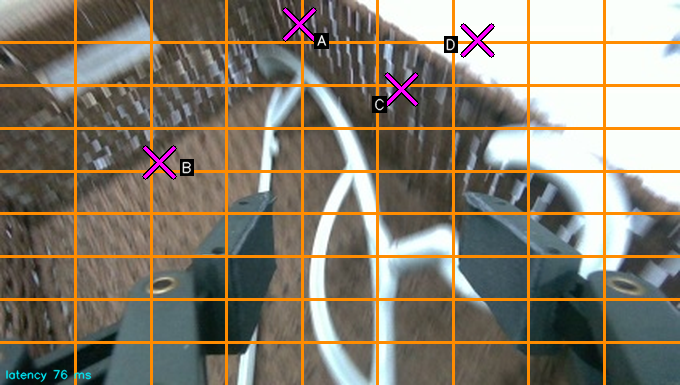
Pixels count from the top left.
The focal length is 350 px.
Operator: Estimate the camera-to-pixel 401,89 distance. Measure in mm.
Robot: 183 mm
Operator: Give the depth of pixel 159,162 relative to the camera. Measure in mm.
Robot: 297 mm
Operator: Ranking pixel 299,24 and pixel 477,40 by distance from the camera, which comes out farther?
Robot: pixel 477,40
